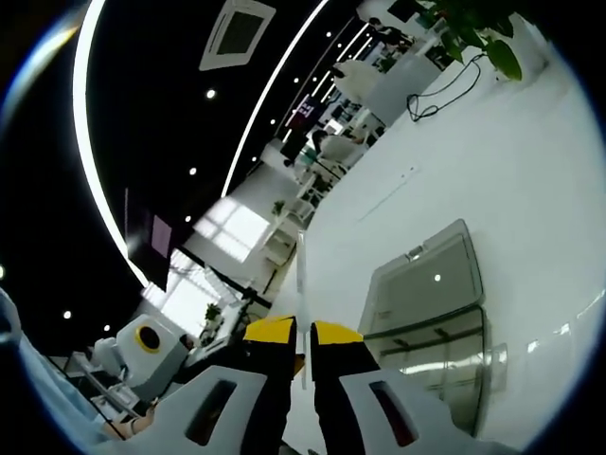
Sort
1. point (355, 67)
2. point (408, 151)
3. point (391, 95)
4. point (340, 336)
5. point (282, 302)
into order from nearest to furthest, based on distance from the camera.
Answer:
point (340, 336) < point (408, 151) < point (282, 302) < point (391, 95) < point (355, 67)

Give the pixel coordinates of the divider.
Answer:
(302, 275)

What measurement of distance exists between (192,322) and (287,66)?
6409 mm

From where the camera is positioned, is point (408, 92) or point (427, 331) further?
point (408, 92)

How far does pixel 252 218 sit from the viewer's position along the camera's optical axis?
558.3 centimetres

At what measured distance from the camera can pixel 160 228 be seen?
721 mm

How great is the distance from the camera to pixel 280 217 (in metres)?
4.216

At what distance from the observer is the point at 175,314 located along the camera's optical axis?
366.4 centimetres

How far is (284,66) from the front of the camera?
11.527 ft

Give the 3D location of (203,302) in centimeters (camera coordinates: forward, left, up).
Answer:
(411.0, 237.5, -167.0)

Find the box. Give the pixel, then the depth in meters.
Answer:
(445, 355), 0.135 meters

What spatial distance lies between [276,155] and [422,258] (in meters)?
6.037

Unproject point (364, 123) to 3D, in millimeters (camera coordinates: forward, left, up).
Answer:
(2272, -791, 1420)

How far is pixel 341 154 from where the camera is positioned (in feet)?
6.777

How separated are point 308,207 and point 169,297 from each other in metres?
3.825

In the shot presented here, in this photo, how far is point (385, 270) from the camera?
282mm

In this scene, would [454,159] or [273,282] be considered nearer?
[454,159]

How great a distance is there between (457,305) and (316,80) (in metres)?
6.611

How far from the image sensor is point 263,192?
5.935 m
